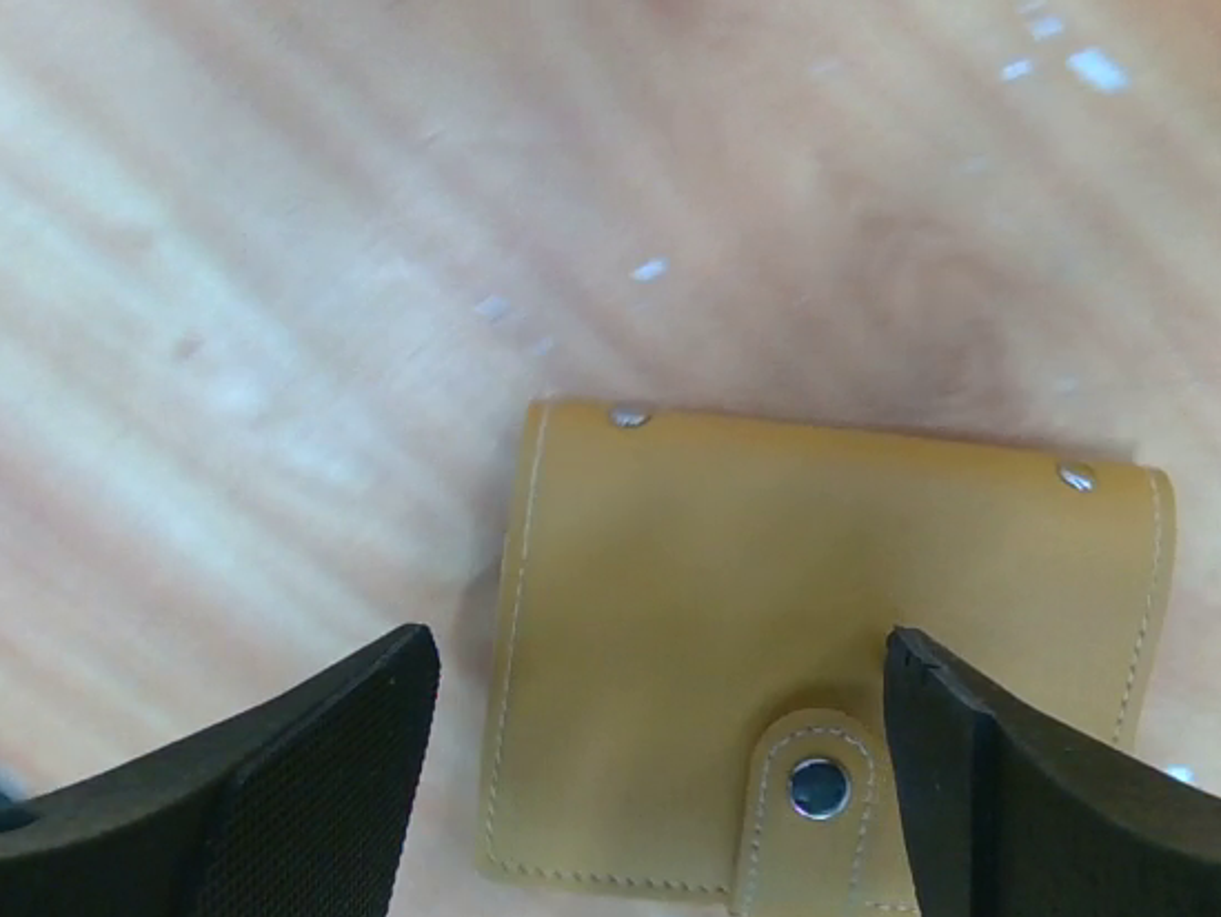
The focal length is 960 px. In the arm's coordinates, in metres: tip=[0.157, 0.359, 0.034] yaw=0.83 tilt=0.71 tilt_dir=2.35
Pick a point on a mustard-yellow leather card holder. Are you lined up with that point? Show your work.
Mustard-yellow leather card holder: pixel (729, 545)
Going straight down, the gripper lands at: (658, 646)
Error right in the picture ≈ 0.011 m
Error up in the picture ≈ 0.017 m
Picture right, in the arm's axes = (cos(yaw), sin(yaw)) = (cos(0.83), sin(0.83)) = (0.675, 0.738)
Picture up, in the arm's axes = (-sin(yaw), cos(yaw)) = (-0.738, 0.675)
Move = error right × picture right + error up × picture up = 0.011 × (0.675, 0.738) + 0.017 × (-0.738, 0.675) = (-0.005, 0.020) m
New position = tip + move = (0.157, 0.359) + (-0.005, 0.020) = (0.152, 0.379) m
Distance to move = √((-0.005)² + 0.020²) = 0.021 m
Lined up (within 0.02 m)? 0.021 ≥ 0.02, so no
